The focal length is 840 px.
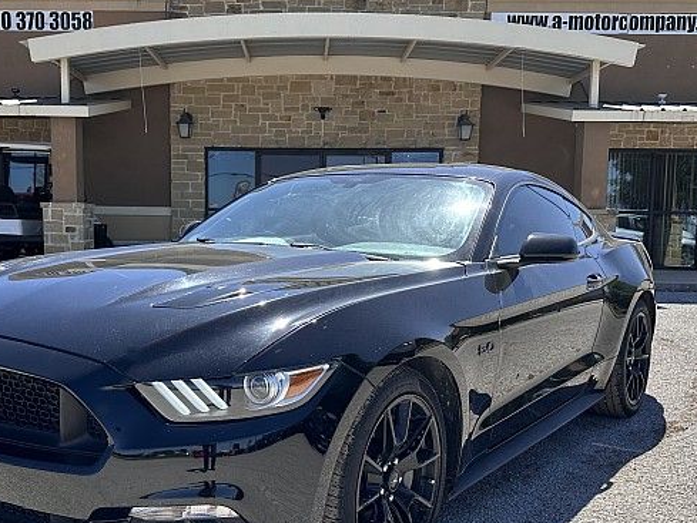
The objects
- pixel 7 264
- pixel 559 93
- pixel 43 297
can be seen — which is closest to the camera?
pixel 43 297

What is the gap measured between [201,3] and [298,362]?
1591 centimetres

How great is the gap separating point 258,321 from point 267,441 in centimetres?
38

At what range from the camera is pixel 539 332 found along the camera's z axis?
3.92m

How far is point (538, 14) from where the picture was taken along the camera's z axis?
57.6 feet

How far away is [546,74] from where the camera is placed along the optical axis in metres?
16.4

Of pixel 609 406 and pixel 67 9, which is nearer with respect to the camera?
pixel 609 406

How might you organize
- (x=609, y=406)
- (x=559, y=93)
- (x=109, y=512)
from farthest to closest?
(x=559, y=93)
(x=609, y=406)
(x=109, y=512)

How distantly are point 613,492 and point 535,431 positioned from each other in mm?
489

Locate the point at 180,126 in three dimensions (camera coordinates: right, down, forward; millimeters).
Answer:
(-3344, -2685, 16501)

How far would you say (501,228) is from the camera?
3.87 metres

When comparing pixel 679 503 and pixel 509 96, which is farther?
pixel 509 96

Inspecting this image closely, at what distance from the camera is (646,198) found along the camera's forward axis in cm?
1743

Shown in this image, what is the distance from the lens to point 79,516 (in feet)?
7.45

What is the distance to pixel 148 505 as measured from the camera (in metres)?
2.27

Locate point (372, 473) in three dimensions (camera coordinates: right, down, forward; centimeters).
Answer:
(8, 70, 274)

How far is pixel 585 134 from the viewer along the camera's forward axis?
48.0 ft

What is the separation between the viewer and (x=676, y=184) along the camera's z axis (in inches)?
688

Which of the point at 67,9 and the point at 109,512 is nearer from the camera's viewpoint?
the point at 109,512

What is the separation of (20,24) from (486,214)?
15847mm

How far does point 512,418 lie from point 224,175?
45.5 ft

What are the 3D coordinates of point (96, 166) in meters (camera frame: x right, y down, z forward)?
(-5.16, -1.96, 16.83)

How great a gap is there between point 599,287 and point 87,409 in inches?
128
